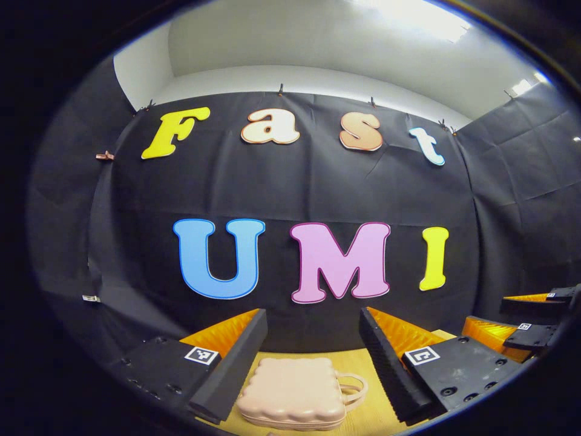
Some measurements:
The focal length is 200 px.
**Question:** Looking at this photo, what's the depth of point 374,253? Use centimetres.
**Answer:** 61.8

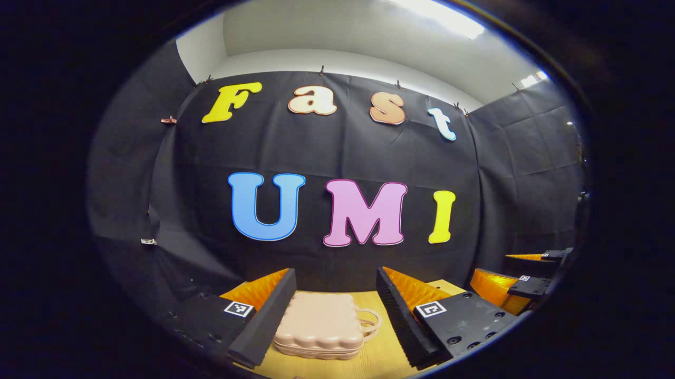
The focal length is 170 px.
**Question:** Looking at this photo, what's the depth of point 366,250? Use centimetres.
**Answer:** 69.3

